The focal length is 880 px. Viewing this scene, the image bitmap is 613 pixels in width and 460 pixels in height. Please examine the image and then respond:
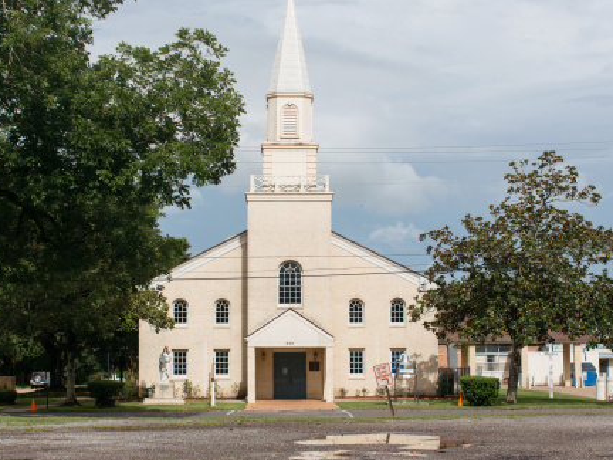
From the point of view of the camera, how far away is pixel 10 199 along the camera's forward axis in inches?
1103

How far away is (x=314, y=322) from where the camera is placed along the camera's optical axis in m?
42.4

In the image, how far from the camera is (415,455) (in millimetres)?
16190

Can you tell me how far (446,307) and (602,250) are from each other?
7.21 metres

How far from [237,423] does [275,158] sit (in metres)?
20.4

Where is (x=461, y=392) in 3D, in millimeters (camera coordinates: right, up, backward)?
(7142, -7469, -40413)

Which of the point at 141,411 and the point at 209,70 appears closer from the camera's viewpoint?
the point at 209,70

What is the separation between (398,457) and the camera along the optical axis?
1574cm

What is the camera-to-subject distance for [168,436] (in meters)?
21.2

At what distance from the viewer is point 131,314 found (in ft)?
131

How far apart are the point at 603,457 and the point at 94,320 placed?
87.9 ft

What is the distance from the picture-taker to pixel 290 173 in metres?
44.2

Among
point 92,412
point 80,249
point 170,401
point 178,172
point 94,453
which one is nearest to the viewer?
point 94,453

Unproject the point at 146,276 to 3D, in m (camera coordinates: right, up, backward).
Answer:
(-5.82, -1.68, -32.16)

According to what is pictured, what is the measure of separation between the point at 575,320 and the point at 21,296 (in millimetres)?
24227

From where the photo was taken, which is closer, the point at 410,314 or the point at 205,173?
the point at 205,173

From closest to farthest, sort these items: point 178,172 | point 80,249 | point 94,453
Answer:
point 94,453 → point 178,172 → point 80,249

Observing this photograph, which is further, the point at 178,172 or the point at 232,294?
the point at 232,294

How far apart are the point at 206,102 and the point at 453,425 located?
1182 centimetres

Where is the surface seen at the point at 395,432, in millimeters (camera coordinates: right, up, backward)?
(2293, -5227, -22718)

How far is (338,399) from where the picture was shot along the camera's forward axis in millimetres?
43888

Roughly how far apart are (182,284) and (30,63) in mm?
21557

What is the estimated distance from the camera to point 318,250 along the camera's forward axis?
4327 centimetres
